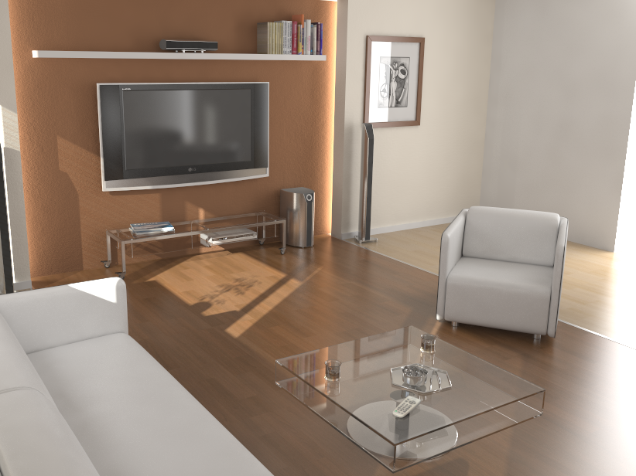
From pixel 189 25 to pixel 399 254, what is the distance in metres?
2.79

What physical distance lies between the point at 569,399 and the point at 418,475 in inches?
46.4

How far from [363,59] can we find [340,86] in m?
0.33

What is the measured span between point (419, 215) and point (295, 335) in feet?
11.0

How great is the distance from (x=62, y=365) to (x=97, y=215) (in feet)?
9.15

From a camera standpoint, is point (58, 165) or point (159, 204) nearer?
point (58, 165)

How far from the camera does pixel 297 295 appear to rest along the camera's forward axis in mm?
5252

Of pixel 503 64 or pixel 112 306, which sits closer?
pixel 112 306

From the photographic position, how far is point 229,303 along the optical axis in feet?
16.6

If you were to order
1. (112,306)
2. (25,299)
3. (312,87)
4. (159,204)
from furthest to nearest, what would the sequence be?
(312,87) > (159,204) > (112,306) > (25,299)

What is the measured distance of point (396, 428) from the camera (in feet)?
9.24

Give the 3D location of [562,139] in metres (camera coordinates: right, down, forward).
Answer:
(2.44, -0.99, 6.98)

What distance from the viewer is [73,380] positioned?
298 centimetres

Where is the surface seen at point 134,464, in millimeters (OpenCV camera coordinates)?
(-641, 789, 2380)

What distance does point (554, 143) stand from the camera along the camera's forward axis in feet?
23.2

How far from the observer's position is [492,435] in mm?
3369

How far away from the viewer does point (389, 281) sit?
564 centimetres

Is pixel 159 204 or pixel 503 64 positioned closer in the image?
pixel 159 204

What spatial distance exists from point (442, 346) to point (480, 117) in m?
4.62

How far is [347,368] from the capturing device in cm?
334

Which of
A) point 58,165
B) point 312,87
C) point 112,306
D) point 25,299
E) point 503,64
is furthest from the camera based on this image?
point 503,64

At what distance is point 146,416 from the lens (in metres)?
2.68

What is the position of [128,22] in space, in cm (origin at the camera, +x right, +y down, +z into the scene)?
(-154, -176, 550)
